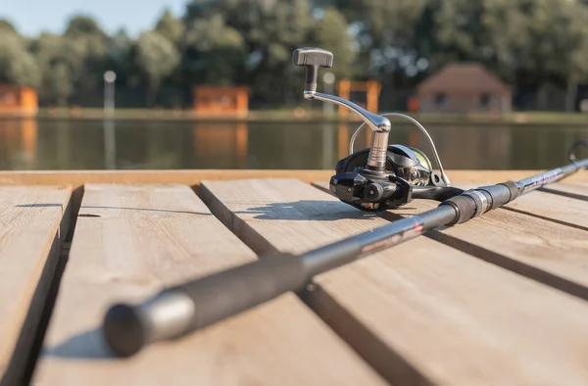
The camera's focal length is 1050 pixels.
the rod grip located at (202,302) how wide
a: 2.8 cm
b: 7.5 cm
c: 4.6 cm
a
The rod grip located at (202,302) and the spinning reel located at (380,160): distance?
a: 6.8 cm
b: 3.1 cm
c: 1.4 cm
d: 14.6 cm
d
